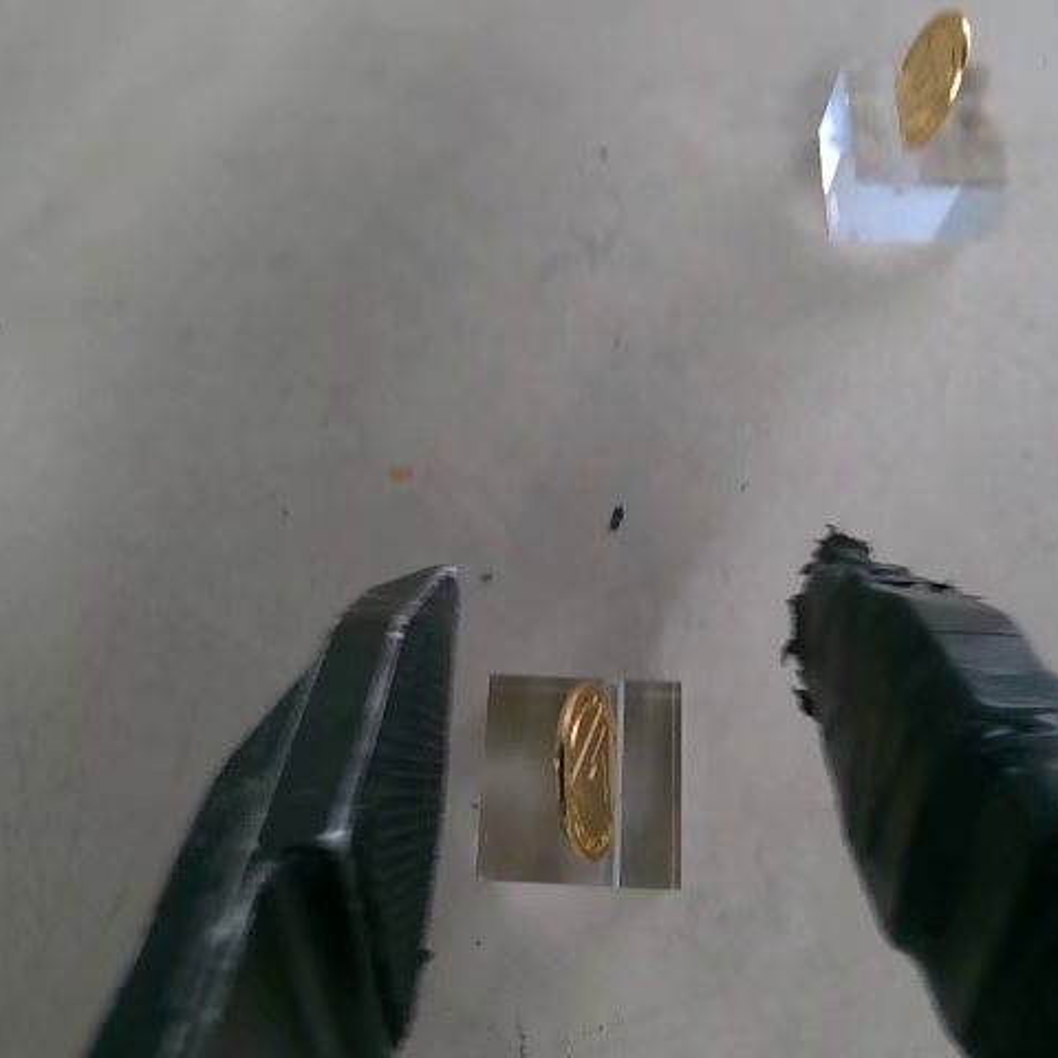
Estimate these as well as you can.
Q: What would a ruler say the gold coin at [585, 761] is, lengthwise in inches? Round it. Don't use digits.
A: One inch.
